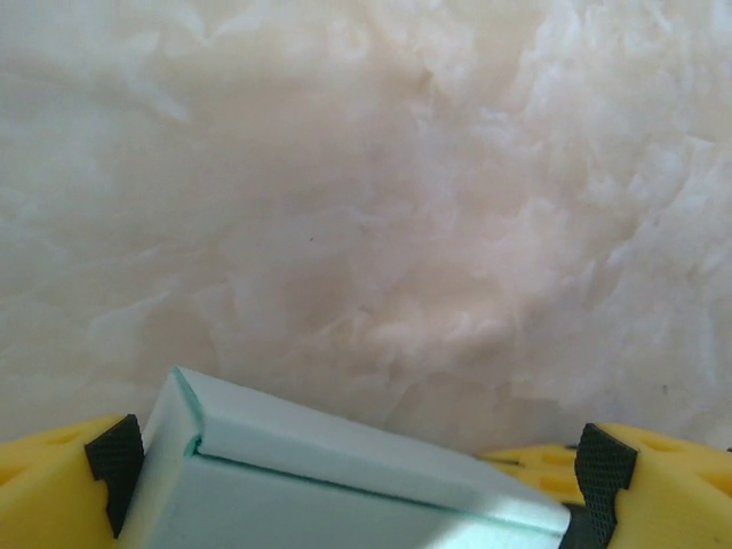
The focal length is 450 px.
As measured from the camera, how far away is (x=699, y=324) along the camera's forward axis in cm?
21.9

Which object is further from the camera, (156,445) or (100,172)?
(100,172)

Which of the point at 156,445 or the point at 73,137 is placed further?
the point at 73,137

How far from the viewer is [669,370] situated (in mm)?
209

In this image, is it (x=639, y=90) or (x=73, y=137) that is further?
(x=639, y=90)

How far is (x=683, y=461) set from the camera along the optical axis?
0.072 metres

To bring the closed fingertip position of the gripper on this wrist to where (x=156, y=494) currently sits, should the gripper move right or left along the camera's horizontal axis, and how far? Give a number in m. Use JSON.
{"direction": "left", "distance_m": 0.035}

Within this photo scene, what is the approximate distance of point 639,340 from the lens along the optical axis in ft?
0.661

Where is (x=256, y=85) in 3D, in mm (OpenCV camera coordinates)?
(-31, -58, 135)

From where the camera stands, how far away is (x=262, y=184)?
0.135 metres

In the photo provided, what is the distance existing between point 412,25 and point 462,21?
23 mm

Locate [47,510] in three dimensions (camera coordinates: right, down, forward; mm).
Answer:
(-47, 35, 67)

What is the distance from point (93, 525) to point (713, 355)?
0.877 feet

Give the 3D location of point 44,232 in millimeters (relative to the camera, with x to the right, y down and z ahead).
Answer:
(-80, -12, 113)

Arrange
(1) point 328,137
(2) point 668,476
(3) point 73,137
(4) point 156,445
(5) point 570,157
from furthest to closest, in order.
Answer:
(5) point 570,157 > (1) point 328,137 > (3) point 73,137 > (4) point 156,445 > (2) point 668,476

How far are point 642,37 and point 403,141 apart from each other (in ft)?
0.470

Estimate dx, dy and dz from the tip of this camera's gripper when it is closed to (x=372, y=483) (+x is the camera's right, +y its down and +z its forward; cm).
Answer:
(0.2, 0.4, -0.9)

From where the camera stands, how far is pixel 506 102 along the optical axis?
0.569ft

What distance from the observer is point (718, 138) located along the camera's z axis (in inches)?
9.01

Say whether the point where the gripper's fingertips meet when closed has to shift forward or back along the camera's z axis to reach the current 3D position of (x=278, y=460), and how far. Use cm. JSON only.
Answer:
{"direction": "back", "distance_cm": 1.8}

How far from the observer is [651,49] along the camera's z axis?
20.9 centimetres

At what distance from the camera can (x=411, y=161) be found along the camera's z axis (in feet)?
0.512

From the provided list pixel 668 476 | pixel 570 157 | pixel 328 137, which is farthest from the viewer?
pixel 570 157

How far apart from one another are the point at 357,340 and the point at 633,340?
0.441 ft

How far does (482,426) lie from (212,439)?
4.75 inches

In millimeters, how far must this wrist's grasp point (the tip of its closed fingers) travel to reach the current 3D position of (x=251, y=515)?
27

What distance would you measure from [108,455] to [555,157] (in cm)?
18.2
